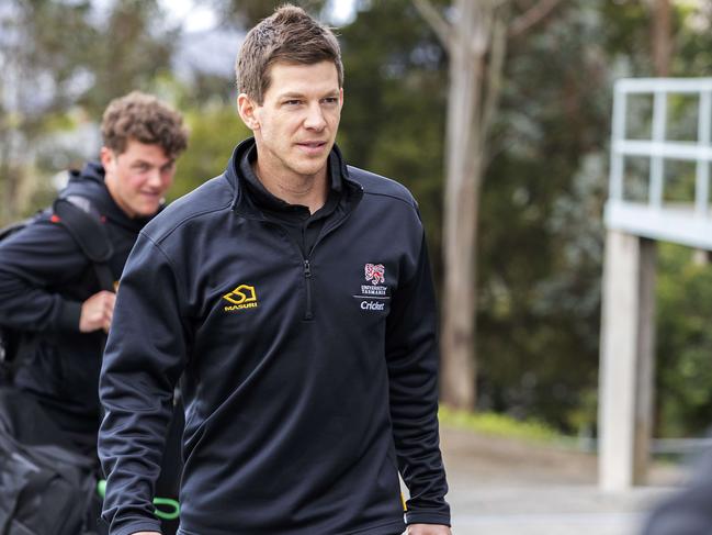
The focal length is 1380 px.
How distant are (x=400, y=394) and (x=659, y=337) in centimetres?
2568

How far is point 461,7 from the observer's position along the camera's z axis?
25.9 metres

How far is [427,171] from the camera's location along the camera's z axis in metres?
28.4

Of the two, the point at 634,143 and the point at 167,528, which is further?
the point at 634,143

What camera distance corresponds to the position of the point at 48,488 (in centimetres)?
414

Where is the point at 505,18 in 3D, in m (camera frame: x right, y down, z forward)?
(2.90, -4.83, 26.81)

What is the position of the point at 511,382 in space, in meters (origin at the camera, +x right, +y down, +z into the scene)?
(3.41, 2.52, 30.22)

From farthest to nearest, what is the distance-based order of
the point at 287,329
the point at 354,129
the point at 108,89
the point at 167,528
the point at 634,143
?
the point at 354,129 > the point at 108,89 > the point at 634,143 > the point at 167,528 > the point at 287,329

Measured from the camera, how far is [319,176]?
3168 mm

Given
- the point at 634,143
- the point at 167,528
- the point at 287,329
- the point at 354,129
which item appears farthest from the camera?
the point at 354,129

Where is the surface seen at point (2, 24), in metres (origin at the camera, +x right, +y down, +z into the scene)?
(-6.24, -4.28, 24.41)

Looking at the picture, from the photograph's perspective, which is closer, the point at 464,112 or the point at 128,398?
the point at 128,398

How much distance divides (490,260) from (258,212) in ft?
89.0

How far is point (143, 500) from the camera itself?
294 centimetres

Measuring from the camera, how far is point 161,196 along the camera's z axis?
4438 mm

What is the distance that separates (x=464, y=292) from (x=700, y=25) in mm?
7898

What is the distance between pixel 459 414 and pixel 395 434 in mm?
21969

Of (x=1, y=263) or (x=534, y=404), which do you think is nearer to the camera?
(x=1, y=263)

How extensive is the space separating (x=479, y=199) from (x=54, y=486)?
25.2 m

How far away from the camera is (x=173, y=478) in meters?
3.94

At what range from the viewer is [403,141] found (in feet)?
92.0

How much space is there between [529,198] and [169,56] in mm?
8471

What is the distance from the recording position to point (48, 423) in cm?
427
